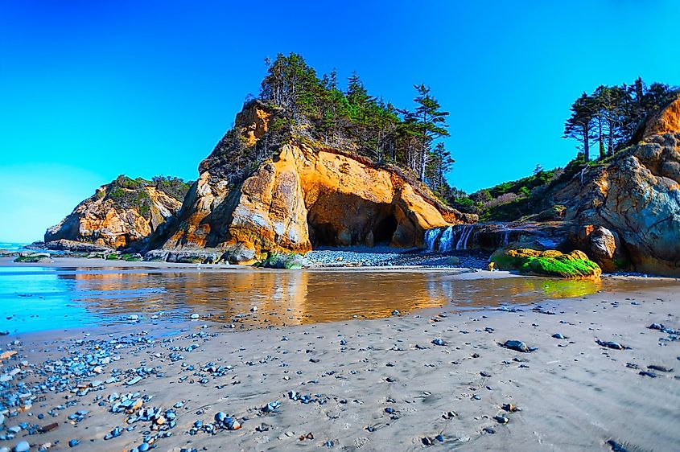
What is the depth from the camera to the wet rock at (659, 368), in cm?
345.2
